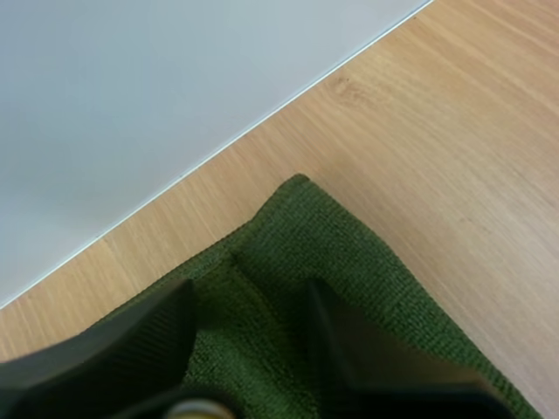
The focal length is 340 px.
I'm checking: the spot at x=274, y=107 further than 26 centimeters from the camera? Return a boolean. false
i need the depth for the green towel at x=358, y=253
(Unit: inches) 4.6 inches
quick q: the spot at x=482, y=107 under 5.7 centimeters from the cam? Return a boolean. false
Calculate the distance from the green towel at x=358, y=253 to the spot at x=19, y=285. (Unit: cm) 14.8 centimeters
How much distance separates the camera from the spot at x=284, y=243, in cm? 12.0 centimeters
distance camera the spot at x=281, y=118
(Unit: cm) 15.3 centimeters
